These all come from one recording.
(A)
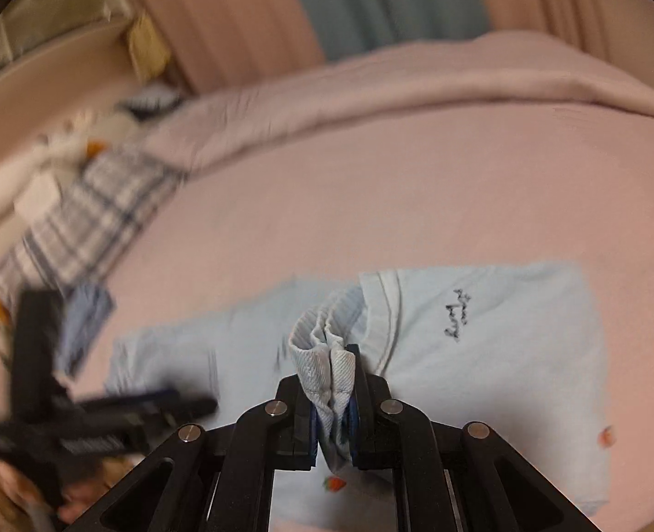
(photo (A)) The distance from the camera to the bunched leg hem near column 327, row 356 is 101 mm.
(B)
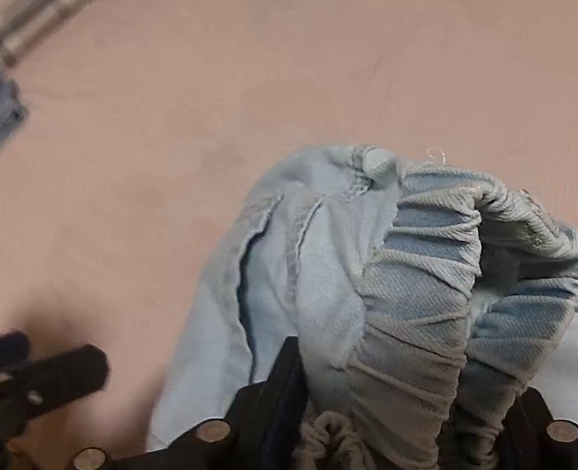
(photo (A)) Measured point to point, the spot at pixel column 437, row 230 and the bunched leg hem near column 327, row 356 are 215 mm apart.
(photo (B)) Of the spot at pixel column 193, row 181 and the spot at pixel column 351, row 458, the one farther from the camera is the spot at pixel column 193, row 181.
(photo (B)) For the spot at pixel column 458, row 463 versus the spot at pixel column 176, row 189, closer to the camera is the spot at pixel column 458, row 463.
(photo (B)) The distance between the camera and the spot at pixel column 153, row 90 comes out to 365 mm.
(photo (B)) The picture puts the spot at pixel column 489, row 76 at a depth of 271 mm.
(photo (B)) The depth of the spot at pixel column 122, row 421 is 203 mm.
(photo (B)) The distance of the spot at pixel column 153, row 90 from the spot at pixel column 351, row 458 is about 356 mm.
